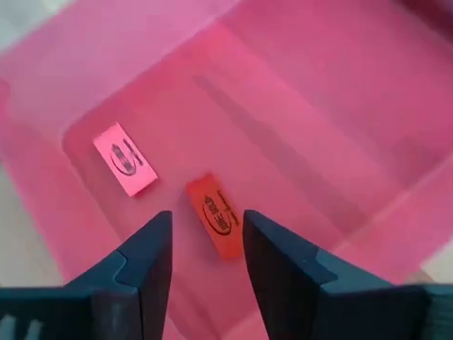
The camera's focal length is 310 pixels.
Suppose a caption reads 'the red eraser seen at (215, 216) appears on the right side of the pink eraser seen at (125, 160)'. Is the caption correct?
yes
Suppose the pink eraser seen at (125, 160) stays put and the gripper edges right from the camera's view. Does the gap between them shrink?
no
